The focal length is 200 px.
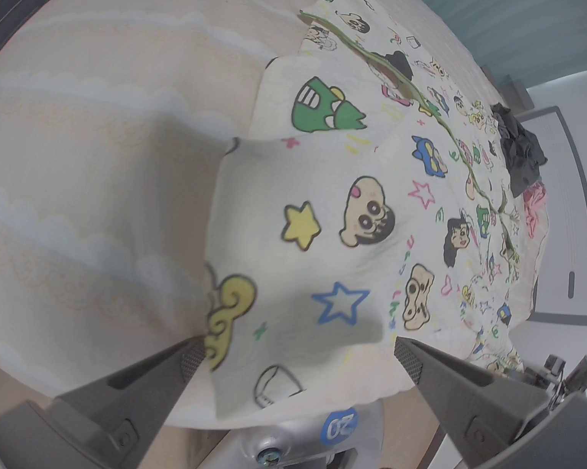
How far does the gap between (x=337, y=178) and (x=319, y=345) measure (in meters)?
0.09

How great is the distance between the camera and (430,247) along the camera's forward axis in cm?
13.8

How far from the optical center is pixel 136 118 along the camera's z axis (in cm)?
7.7

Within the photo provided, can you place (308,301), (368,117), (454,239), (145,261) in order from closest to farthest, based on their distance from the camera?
(145,261) < (308,301) < (368,117) < (454,239)

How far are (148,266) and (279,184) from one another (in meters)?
0.07

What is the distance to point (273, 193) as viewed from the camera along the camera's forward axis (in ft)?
0.32

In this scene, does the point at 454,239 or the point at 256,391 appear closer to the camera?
the point at 256,391

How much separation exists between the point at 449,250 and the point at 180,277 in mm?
213

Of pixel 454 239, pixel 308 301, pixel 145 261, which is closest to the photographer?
pixel 145 261

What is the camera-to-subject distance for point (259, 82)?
100 mm

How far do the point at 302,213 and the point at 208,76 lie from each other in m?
0.10

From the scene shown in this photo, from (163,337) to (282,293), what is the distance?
0.06 meters

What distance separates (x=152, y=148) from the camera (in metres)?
0.08

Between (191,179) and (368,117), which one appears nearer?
(191,179)

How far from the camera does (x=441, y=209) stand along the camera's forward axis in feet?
0.49

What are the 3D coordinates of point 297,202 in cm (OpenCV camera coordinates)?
(0.2, -1.6, 10.1)

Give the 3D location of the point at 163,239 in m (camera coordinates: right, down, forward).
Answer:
(-0.058, 0.002, 0.080)

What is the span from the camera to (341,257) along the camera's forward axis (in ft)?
0.35

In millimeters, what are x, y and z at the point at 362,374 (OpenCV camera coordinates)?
(50, 103, 119)

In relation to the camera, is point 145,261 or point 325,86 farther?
point 325,86

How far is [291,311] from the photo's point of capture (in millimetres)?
93

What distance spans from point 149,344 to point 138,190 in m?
0.07

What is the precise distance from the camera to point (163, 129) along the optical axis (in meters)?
0.08
